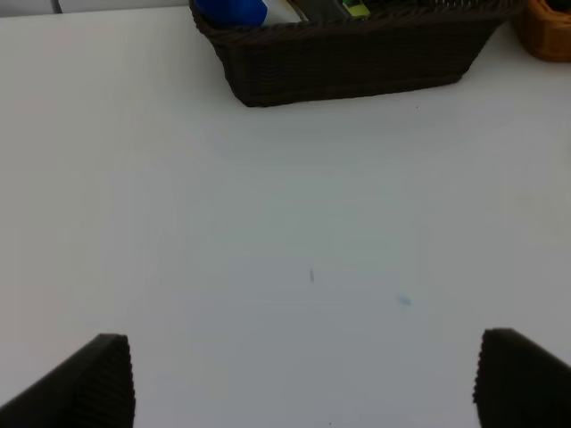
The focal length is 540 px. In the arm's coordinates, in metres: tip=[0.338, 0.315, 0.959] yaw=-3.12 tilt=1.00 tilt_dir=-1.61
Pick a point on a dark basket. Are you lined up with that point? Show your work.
Dark basket: pixel (357, 62)
Going straight down, the gripper lands: below the image
Offset right in the image ≈ 0.081 m
Offset up in the image ≈ 0.358 m
Image right, in the arm's axes = (cos(yaw), sin(yaw)) = (cos(-3.12), sin(-3.12)) = (-1.000, -0.022)
Image up, in the arm's axes = (-sin(yaw), cos(yaw)) = (0.022, -1.000)
Move = offset right · image right + offset up · image up = 0.081 · (-1.000, -0.022) + 0.358 · (0.022, -1.000) = (-0.073, -0.360) m
Target = tip + move = (0.338, 0.315) + (-0.073, -0.360) = (0.265, -0.045) m
Distance to move = √((-0.073)² + (-0.360)²) = 0.367 m
Lined up (within 0.02 m)? 0.367 ≥ 0.02, so no
